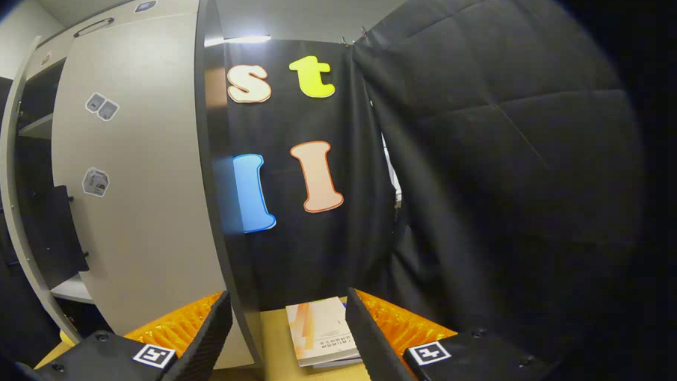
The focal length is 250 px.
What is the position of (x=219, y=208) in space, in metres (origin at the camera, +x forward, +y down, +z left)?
(0.313, 0.029, 0.172)

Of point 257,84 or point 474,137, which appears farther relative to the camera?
point 257,84

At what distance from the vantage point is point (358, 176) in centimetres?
105.0

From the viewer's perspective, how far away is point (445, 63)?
0.618 metres

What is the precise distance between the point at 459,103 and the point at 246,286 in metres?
0.806

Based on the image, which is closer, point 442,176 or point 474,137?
point 474,137

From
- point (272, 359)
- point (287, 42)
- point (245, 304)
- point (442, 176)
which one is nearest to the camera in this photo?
point (245, 304)

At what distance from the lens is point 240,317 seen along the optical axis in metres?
0.338

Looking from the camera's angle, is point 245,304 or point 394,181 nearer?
point 245,304

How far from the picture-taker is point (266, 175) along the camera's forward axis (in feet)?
2.870

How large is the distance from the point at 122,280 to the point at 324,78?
1.162 meters

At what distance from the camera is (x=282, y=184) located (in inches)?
35.60

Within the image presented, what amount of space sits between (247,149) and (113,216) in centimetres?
65.2

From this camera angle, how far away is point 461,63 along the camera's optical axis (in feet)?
1.849

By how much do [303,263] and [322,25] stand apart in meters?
1.521

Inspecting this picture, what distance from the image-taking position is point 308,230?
3.113ft

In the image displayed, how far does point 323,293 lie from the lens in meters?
0.985

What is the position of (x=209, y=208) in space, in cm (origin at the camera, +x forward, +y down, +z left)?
(30.5, 2.9, 18.4)

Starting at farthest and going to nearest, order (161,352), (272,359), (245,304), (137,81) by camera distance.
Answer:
1. (272,359)
2. (245,304)
3. (137,81)
4. (161,352)

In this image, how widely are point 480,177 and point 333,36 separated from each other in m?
1.205

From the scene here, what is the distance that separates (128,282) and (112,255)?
2.29 inches

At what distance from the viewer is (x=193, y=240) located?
11.59 inches

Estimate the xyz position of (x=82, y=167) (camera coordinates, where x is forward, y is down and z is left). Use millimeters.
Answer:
(191, -41, 362)
